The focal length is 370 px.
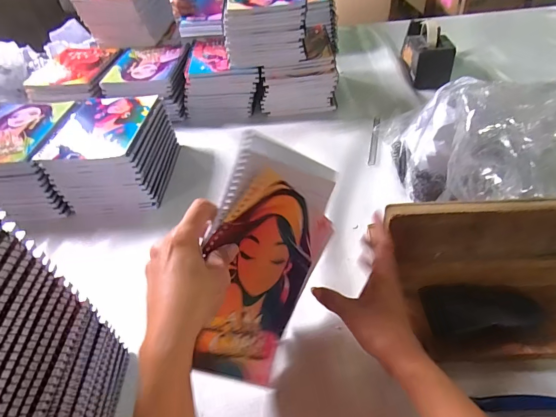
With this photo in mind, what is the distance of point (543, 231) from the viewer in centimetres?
39.8

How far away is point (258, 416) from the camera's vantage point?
38.2 centimetres

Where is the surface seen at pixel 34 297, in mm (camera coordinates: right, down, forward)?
(-191, 70, 288)

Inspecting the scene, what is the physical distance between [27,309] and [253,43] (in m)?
0.609

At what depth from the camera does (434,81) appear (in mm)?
809

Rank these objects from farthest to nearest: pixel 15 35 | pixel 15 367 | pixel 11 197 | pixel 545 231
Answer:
pixel 15 35 > pixel 11 197 > pixel 545 231 > pixel 15 367

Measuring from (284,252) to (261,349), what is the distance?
0.346 feet

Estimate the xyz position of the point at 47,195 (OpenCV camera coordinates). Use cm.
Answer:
(-38.5, -2.1, 61.2)

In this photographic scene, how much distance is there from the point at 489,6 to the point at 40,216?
1714mm

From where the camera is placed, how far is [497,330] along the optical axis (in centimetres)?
39.9

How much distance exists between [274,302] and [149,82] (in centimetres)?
56.4

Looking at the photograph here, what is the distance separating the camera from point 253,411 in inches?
15.18

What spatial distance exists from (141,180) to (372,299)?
1.382 ft

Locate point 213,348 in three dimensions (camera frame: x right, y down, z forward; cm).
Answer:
(-6.2, 13.3, 34.9)

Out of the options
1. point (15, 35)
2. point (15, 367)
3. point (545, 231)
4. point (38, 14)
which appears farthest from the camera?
point (38, 14)

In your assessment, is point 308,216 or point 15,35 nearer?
point 308,216

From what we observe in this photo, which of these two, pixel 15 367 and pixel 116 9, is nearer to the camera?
pixel 15 367

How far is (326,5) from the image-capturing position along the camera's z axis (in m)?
0.937

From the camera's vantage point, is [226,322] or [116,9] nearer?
[226,322]

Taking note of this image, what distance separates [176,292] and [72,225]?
0.475 metres

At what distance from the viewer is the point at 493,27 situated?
1.415 metres

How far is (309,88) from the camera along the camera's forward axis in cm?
77.2

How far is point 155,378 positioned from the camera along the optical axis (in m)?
0.249
